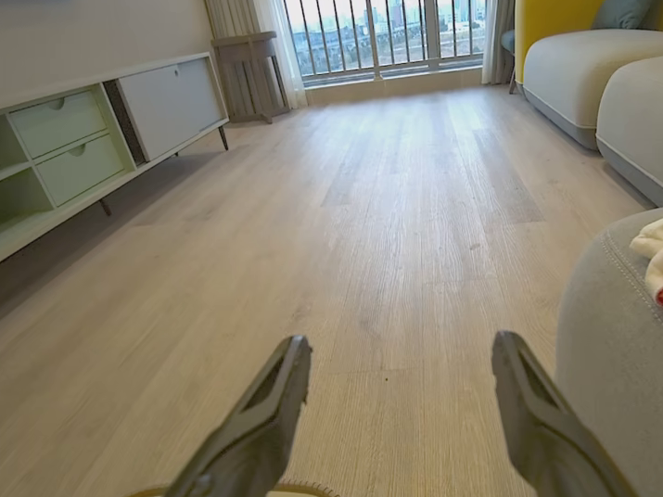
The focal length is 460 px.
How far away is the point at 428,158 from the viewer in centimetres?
204.0

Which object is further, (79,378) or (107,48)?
(107,48)

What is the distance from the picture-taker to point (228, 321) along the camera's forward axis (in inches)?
44.75

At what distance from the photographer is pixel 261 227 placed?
1641 mm

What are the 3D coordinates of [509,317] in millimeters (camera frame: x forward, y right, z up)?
(911, 368, -144)

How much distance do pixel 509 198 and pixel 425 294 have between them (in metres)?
0.610

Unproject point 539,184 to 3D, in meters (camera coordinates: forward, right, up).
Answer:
(1.516, 0.711, 0.218)

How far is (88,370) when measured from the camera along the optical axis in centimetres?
107.2

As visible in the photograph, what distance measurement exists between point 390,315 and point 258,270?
488mm

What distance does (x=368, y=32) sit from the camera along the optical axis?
390.2 cm

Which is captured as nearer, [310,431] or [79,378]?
[310,431]

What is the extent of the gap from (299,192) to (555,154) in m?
1.046

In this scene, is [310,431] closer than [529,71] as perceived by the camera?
Yes

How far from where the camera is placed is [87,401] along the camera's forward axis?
3.186 feet

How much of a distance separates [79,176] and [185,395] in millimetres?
1083

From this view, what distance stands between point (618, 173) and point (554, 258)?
2.083ft

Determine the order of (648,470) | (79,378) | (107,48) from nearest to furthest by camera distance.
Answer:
(648,470)
(79,378)
(107,48)

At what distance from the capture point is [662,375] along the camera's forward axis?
0.297 meters

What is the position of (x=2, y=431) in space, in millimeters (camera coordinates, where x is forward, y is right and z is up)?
(948, -631, -355)

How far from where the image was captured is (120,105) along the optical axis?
191.4 cm

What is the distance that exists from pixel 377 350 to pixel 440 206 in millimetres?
746

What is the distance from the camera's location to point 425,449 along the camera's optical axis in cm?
67.3

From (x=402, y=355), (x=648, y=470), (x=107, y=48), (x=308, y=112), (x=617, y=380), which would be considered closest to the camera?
(x=648, y=470)
